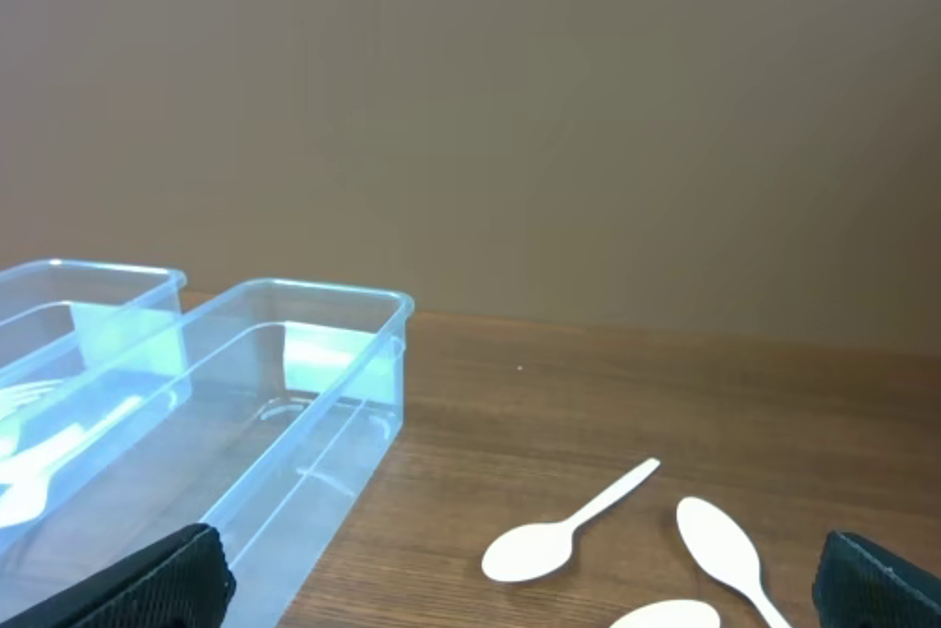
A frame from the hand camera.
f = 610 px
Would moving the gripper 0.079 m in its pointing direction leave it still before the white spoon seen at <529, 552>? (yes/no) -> Yes
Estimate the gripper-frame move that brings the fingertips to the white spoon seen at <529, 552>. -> 0.003 m to the right; 0.179 m down; 0.186 m forward
